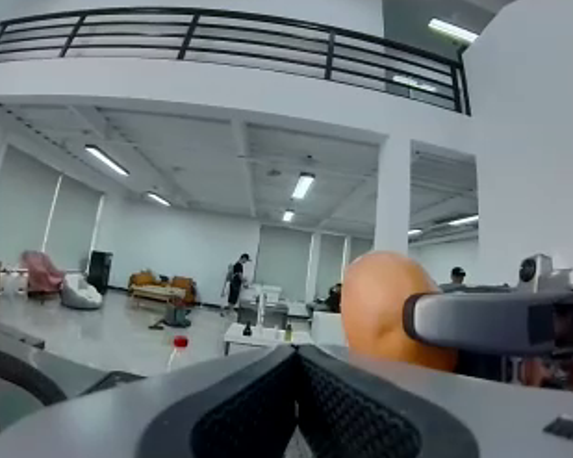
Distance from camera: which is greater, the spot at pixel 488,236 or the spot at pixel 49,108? The spot at pixel 49,108.
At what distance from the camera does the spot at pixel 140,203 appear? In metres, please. 6.53 meters.
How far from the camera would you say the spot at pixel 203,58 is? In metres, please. 2.53 meters.
